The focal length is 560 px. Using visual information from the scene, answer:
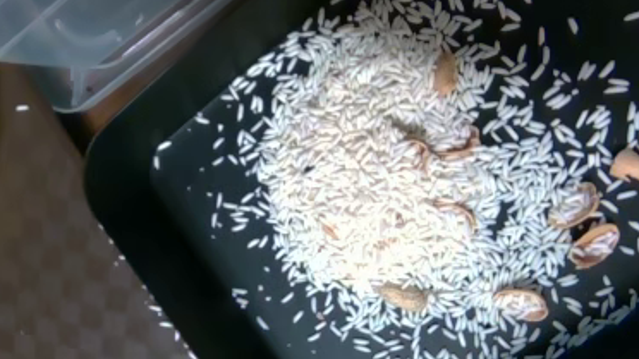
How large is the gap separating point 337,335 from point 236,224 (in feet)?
0.214

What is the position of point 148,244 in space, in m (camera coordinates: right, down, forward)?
(-0.072, 0.027, 0.228)

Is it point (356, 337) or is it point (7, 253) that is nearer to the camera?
point (356, 337)

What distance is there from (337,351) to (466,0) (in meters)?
0.149

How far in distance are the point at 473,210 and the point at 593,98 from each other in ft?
0.187

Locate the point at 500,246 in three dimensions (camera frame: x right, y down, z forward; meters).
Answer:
(0.069, 0.026, 0.223)

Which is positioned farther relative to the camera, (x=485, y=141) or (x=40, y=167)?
(x=40, y=167)

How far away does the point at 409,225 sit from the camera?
0.228 meters

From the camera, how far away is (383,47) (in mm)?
225

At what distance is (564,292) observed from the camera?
22.1 centimetres

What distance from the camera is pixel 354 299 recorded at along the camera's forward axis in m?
0.235

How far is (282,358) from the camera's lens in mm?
244

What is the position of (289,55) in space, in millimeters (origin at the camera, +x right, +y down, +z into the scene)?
(-13, -50, 232)

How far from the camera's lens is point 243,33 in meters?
0.214

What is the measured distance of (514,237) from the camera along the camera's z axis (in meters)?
0.222

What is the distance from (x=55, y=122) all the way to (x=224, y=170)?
0.282 feet

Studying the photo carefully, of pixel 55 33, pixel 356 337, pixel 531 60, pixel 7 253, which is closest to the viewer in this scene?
pixel 55 33

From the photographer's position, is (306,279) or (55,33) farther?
(306,279)

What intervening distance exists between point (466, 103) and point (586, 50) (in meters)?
0.044

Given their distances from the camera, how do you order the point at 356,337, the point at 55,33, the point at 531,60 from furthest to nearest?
the point at 356,337 > the point at 531,60 > the point at 55,33

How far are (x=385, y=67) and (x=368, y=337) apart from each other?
11.1cm

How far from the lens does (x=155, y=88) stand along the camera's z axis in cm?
20.4

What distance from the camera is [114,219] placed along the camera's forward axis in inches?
8.48
